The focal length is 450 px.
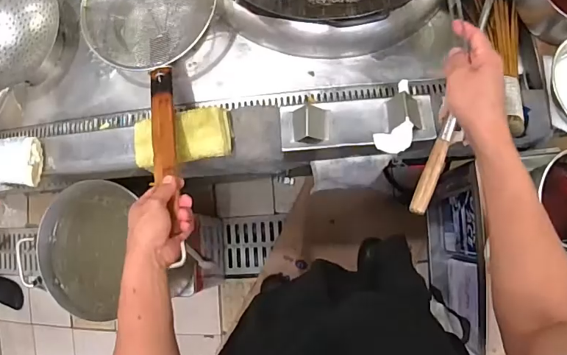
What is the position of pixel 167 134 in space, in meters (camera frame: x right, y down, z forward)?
(-0.179, -0.065, 0.682)

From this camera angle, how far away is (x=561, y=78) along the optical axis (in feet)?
2.064

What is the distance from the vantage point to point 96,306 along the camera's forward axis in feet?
3.038

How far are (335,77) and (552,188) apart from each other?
0.454 m

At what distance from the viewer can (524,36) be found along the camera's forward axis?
74.6 centimetres

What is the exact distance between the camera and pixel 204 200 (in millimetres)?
1498

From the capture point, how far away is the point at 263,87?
0.844 meters

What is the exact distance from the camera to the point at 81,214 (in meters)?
0.968

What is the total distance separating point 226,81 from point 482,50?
1.710 feet

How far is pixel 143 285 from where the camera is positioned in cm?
52.4

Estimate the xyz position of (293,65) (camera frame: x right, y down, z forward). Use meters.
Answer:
(0.019, -0.211, 0.836)

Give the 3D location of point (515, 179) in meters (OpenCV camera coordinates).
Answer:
(0.241, 0.004, 0.425)

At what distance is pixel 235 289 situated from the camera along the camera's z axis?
58.78 inches

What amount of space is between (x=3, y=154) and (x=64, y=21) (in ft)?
1.090

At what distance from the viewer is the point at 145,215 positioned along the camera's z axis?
1.835 ft

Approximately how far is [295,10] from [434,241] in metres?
0.780
